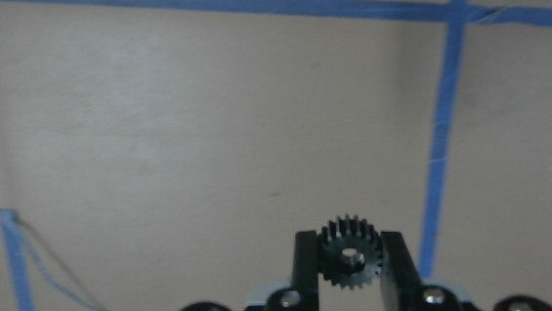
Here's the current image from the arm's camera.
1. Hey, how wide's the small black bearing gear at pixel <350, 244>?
It measures about 1.9 cm.
